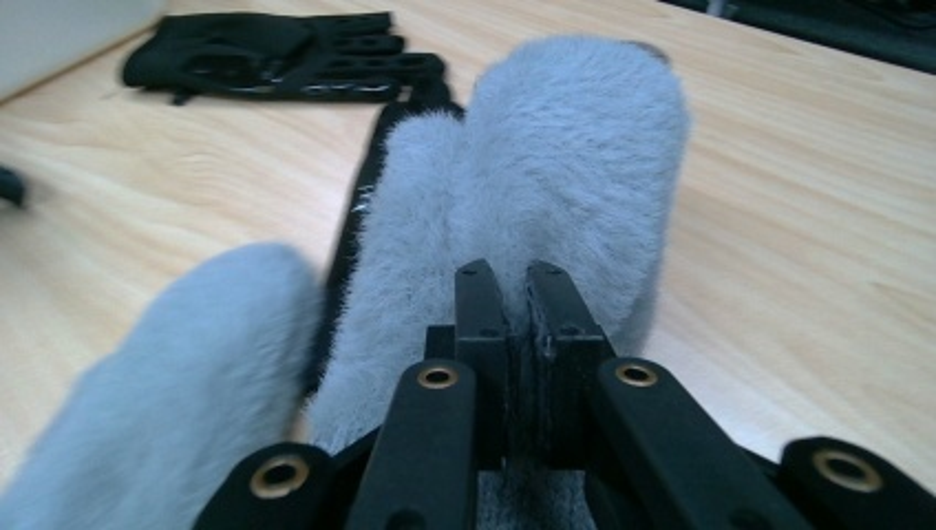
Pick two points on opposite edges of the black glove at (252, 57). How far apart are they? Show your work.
Actual size ~ 21.4 cm
Endpoints: (128, 59), (435, 56)
Apparent size = sqrt((435 - 128)**2 + (59 - 56)**2) = 307 px
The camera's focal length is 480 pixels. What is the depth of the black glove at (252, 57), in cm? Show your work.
Distance = focal length * actual size / apparent size = 480 * 21.4 / 307 = 33.5 cm
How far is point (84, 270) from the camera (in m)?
0.24
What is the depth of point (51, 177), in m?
0.29
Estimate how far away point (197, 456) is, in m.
0.16
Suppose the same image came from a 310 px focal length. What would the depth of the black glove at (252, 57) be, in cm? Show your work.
Distance = focal length * actual size / apparent size = 310 * 21.4 / 307 = 21.6 cm
